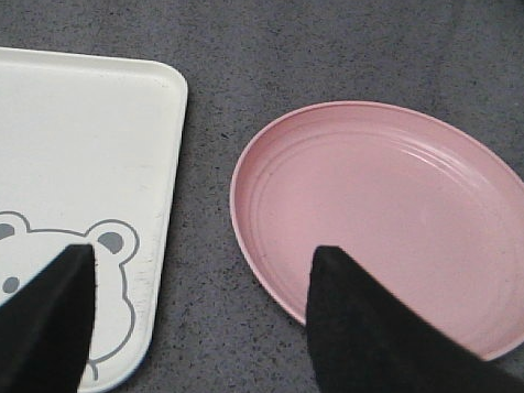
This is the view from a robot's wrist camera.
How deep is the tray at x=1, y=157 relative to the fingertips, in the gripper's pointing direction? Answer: Along the tool axis, the tray at x=1, y=157 sits beyond the tool tip by 26.2 centimeters.
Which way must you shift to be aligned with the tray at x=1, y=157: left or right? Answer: With the gripper as reference, the tray at x=1, y=157 sits to the left.
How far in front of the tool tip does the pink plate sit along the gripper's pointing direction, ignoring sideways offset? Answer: Only counting the approach direction, the pink plate is forward of the fingertip plane by 24.9 centimeters.
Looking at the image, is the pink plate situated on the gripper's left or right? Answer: To bring the tool in line with the pink plate, nudge it right.
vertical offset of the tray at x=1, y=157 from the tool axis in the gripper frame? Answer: The TCP, moving up or down in the gripper's own frame to center on the tray at x=1, y=157, needs to go 7.4 centimeters down.
